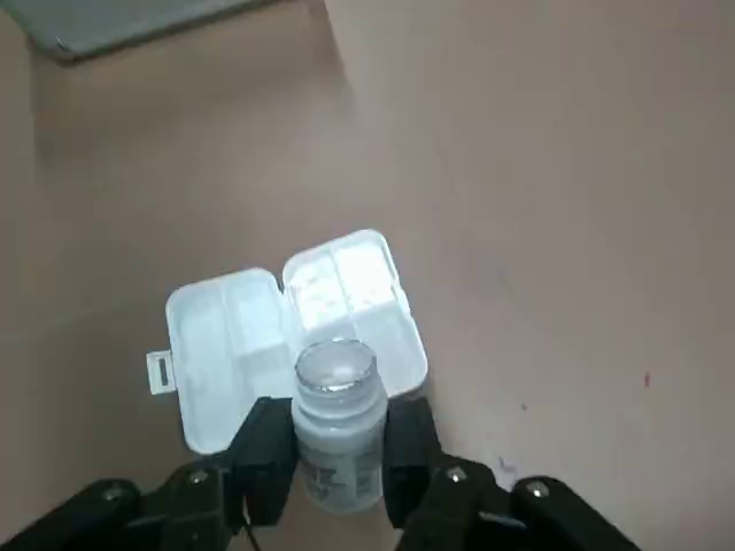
[INFO] camera depth of pixel x=425, y=331: 29.7 cm.
[INFO] pixel x=41, y=293 depth: 33.1 cm.
[INFO] the open medicine box @ x=288, y=333 z distance from camera: 29.0 cm.
[INFO] lens-to-pixel x=450, y=237 distance: 31.6 cm.
[INFO] depth of pixel x=648, y=60: 34.6 cm.
